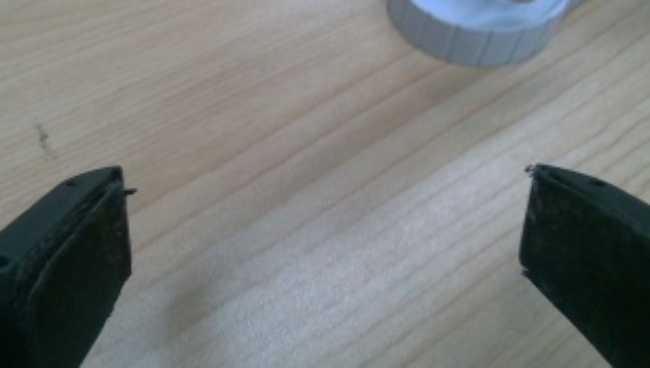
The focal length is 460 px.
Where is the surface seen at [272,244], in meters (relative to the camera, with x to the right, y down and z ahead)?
(-0.015, 0.017, 0.128)

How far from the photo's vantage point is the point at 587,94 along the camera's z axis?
15.3 centimetres

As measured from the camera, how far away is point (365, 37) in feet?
0.53

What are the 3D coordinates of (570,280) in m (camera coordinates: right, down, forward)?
(0.043, 0.017, 0.087)

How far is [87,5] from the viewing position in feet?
0.55

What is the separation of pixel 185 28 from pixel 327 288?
10.7 centimetres

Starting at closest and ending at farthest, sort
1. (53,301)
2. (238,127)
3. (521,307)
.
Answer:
(53,301), (521,307), (238,127)

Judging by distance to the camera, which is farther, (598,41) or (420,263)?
(598,41)

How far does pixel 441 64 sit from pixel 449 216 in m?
0.06

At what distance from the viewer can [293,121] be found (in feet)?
0.48

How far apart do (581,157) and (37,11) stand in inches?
7.77

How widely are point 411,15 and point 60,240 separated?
0.425 ft

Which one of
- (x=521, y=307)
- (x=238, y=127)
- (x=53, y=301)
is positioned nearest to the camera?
(x=53, y=301)

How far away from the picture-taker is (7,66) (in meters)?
0.15

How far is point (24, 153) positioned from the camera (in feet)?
0.45

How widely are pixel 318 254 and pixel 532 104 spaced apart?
84 mm

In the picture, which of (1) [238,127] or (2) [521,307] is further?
(1) [238,127]

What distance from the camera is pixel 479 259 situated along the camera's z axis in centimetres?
12.8

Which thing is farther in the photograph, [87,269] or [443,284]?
[443,284]

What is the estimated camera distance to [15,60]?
0.15 metres

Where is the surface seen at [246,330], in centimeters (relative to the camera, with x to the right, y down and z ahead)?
(-2.0, 3.7, 11.7)

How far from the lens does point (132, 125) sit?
14.3cm

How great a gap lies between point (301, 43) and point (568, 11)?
3.76 inches
